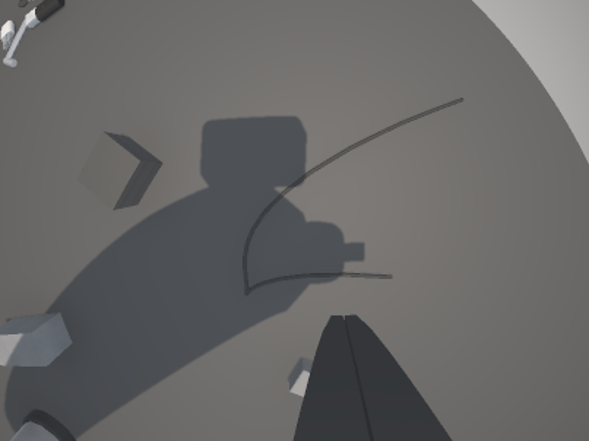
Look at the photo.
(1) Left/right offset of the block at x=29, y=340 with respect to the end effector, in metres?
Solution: Left 0.252 meters.
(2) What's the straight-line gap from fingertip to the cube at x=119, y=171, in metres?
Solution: 0.162 meters.
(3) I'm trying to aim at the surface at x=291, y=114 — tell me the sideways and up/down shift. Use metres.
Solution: Left 0.027 meters, then up 0.101 meters.
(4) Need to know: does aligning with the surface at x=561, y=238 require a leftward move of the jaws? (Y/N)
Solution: N.
